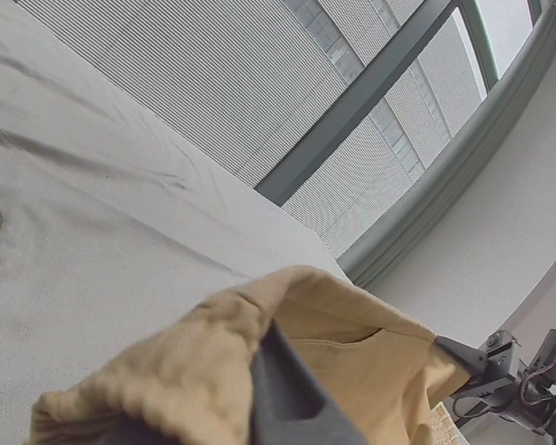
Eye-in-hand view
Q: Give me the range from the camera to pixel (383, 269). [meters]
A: around 1.94 m
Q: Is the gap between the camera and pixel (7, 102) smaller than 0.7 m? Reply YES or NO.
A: YES
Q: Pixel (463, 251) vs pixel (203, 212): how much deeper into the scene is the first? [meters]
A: around 1.18 m
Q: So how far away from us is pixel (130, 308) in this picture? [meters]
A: around 0.29 m
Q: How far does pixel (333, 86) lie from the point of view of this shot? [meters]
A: around 1.32 m
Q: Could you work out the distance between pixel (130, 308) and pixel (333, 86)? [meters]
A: around 1.33 m
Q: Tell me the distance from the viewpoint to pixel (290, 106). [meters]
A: around 1.28 m
